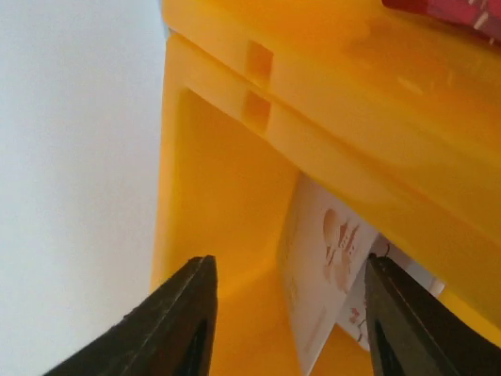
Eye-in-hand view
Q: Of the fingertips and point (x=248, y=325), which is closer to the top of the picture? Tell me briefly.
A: The fingertips are closer to the top edge than point (x=248, y=325).
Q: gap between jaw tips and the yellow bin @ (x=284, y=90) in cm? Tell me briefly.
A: About 5.3cm from the yellow bin @ (x=284, y=90).
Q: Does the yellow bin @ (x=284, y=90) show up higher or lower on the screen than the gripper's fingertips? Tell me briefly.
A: In the image, the yellow bin @ (x=284, y=90) appears higher than the gripper's fingertips.
